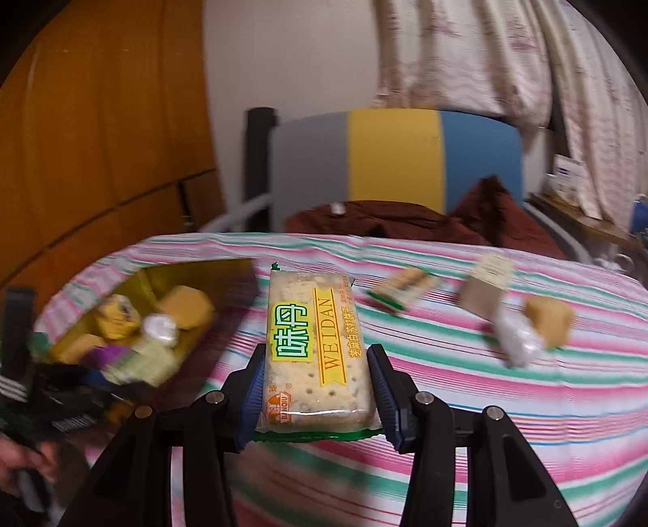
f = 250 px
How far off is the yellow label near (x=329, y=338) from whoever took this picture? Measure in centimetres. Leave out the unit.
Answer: 11
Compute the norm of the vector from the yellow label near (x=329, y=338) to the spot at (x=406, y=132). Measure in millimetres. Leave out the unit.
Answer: 982
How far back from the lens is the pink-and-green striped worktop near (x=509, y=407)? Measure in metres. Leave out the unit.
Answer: 0.15
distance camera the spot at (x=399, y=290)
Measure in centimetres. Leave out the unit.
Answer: 28
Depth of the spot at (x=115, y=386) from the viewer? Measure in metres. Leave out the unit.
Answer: 0.15
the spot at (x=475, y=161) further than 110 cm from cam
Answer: no
